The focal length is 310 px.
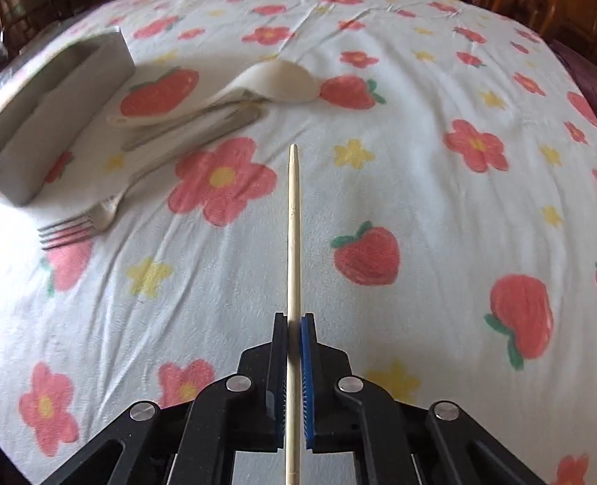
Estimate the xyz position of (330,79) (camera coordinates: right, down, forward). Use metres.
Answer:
(0.027, -0.137, 0.231)

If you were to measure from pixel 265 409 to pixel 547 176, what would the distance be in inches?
9.85

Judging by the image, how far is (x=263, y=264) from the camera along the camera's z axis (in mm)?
154

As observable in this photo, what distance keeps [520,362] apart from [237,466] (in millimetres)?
149

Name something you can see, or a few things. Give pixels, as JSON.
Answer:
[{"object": "pale wooden chopstick", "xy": [293, 221]}]

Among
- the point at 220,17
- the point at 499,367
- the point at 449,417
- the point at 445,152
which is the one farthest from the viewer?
the point at 220,17

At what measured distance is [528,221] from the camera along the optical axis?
0.528ft

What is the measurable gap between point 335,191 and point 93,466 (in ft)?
0.548

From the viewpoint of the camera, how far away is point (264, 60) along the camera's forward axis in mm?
253

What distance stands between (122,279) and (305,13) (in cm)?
37.2

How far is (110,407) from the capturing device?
0.118 meters

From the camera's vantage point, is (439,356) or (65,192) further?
(65,192)

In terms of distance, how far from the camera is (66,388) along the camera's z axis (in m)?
0.121

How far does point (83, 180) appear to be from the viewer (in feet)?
0.631

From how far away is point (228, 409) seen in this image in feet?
0.225

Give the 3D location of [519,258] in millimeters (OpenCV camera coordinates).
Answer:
(132, 9, 149)

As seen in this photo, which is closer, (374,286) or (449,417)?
(449,417)

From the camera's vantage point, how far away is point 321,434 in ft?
0.213
